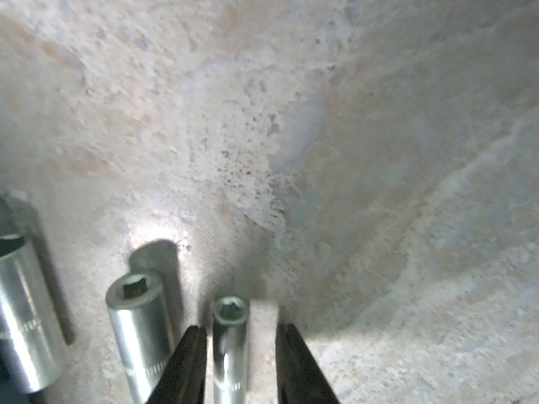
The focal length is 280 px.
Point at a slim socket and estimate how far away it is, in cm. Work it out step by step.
Location: (229, 361)
Endpoints: (214, 364), (248, 364)
Span in pixels = 248 - 214 = 34 px
Physical span ≈ 1.1 cm
Distance from the camera = focal length · physical span / span in pixels = 280 · 1.1 / 34 = 9.1 cm
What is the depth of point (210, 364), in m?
0.102
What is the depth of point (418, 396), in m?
0.103
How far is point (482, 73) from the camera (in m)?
0.068
